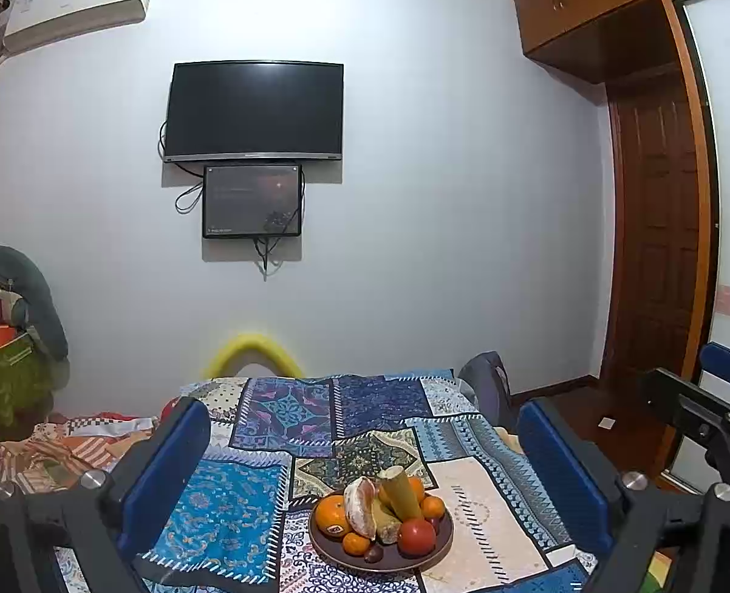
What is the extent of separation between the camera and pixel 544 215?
1.836 metres

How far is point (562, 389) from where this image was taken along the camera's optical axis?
209.2 cm

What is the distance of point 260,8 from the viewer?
1.274 m

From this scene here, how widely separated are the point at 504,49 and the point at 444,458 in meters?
2.031

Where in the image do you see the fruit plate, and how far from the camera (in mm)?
[441, 540], 405 mm

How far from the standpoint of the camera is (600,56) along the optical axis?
1435mm

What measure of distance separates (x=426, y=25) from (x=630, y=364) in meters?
2.224

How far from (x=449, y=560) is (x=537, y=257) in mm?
1781

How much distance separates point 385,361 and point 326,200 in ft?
2.519

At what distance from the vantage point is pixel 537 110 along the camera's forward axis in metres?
1.731

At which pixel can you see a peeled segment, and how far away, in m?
[362, 507], 0.417 m

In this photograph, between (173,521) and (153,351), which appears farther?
(153,351)

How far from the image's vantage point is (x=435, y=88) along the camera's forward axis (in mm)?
1558

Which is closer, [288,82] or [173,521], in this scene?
[173,521]

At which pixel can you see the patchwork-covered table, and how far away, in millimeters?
(219, 516), 426 millimeters

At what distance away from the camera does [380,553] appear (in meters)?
0.385

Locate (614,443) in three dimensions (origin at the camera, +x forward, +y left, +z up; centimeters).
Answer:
(147.4, -126.4, -74.6)

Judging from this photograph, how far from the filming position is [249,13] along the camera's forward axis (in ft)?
4.154

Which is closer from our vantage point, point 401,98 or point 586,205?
point 401,98

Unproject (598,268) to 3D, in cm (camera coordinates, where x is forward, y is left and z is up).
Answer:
(203.0, -147.8, 17.2)
